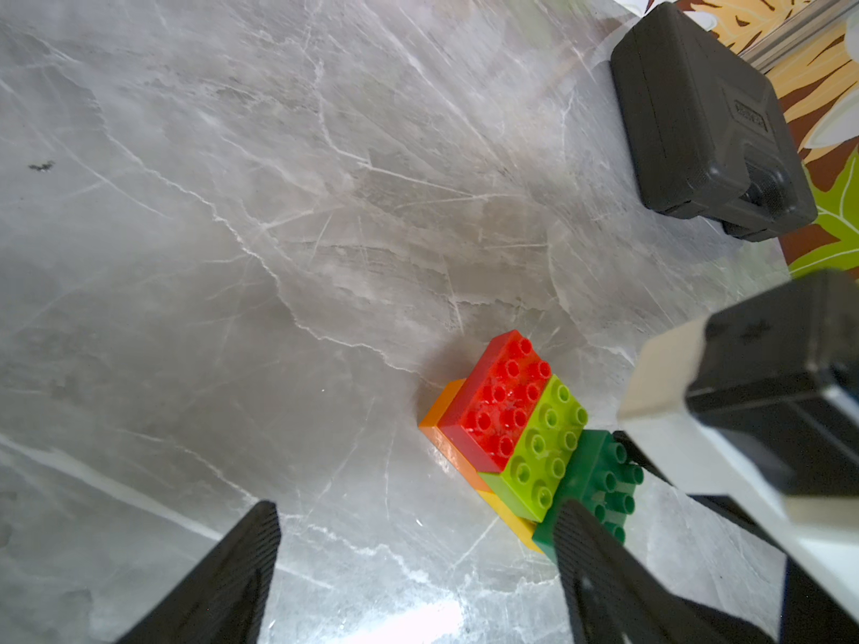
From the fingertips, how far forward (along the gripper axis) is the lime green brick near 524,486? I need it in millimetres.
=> It's 58 mm.
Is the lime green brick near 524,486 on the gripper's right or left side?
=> Right, as far as I can tell.
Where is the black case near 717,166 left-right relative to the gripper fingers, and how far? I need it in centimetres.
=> That's 25.9 cm right.
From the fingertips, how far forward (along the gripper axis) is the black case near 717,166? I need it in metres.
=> 0.269 m.
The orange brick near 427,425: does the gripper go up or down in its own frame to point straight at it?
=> It's down.
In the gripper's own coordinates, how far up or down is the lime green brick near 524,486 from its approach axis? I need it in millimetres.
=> Go 58 mm down.
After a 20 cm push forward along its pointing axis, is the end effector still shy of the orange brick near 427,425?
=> no
